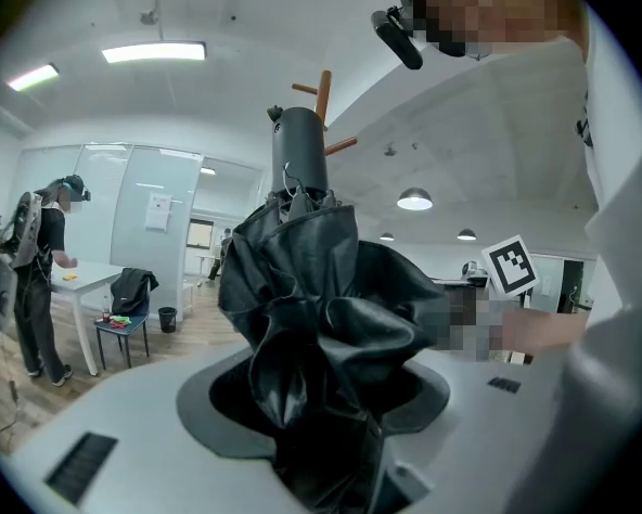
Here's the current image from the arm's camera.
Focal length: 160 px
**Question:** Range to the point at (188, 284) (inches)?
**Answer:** 86.1 inches.

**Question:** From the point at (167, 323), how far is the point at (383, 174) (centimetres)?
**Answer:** 498.1 centimetres.

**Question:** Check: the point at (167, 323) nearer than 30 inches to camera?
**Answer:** No.

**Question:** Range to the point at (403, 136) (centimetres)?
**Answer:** 237.0 centimetres.

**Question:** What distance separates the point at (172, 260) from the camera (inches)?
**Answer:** 68.4 inches.

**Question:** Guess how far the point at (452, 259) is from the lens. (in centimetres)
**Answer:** 486.1 centimetres.

